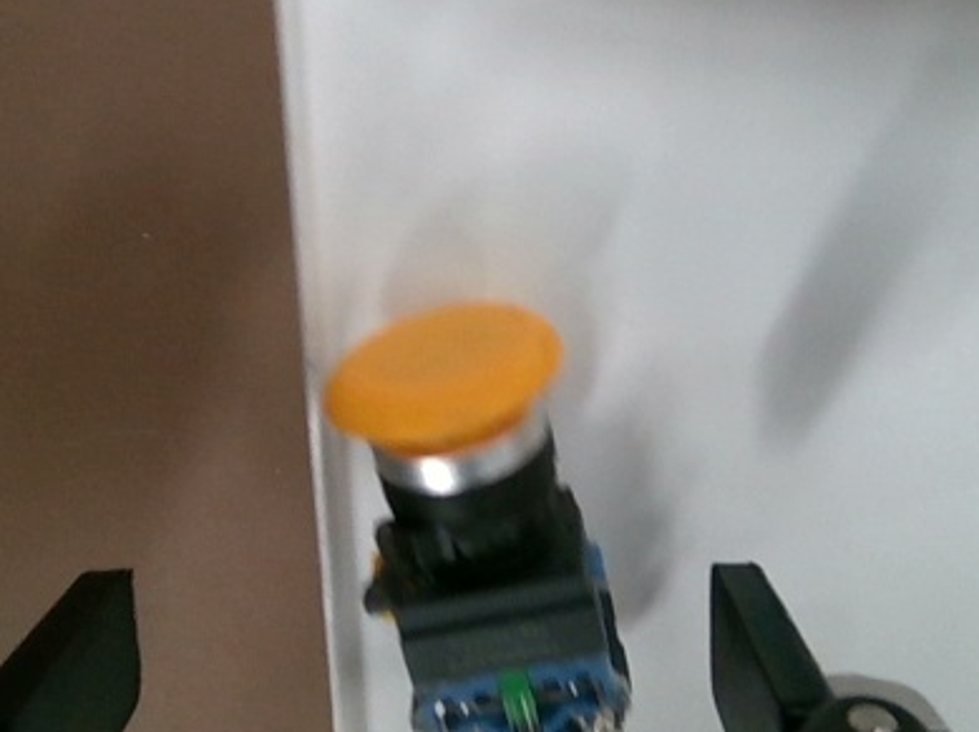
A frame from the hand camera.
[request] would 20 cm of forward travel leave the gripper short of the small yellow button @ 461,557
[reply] no
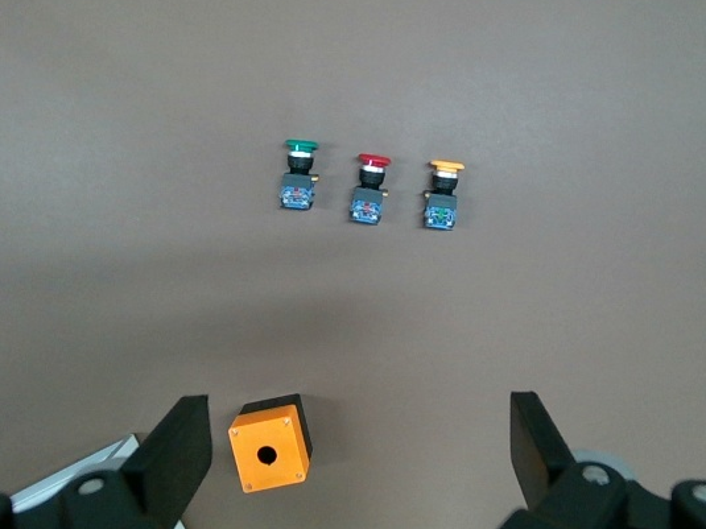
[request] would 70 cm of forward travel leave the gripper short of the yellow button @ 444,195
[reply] no
